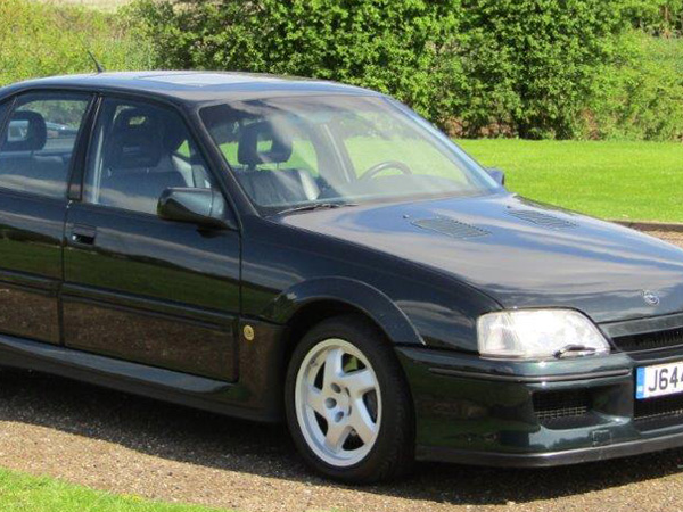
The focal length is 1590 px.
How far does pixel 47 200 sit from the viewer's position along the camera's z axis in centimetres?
773

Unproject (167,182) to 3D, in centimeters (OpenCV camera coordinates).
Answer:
(-80, -34, 733)

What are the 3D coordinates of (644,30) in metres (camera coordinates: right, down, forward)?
(7.38, -5.50, 38.91)

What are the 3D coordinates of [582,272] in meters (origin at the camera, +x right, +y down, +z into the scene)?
(0.96, 0.07, 6.36)

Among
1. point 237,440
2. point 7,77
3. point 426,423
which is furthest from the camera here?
point 7,77

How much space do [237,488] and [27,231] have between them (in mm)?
2059

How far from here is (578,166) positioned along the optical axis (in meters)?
22.4

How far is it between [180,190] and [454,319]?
1.55 metres

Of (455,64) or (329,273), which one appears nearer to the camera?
(329,273)

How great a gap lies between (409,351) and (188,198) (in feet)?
4.51

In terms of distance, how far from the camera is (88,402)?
8220 millimetres

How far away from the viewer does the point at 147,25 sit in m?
33.6

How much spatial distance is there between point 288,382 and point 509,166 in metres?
16.2

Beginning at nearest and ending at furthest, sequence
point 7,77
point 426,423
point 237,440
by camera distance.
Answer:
point 426,423, point 237,440, point 7,77

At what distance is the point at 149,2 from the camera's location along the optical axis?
33732mm

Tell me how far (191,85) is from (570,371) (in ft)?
8.80

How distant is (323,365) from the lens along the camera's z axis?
653 cm

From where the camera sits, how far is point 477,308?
608 centimetres

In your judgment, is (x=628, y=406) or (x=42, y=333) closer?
(x=628, y=406)

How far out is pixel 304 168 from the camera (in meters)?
7.28

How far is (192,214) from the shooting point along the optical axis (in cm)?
695

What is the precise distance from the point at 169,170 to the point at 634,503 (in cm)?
264

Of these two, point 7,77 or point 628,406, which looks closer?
point 628,406
